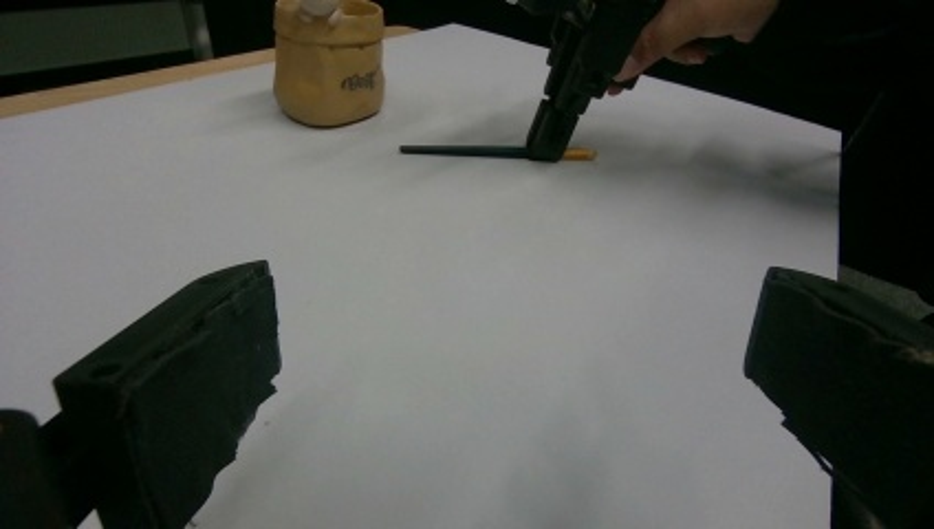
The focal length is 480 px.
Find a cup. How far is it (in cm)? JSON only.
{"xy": [329, 60], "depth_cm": 33.8}
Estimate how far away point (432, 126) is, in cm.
39.2
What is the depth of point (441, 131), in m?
0.39
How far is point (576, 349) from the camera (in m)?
0.21
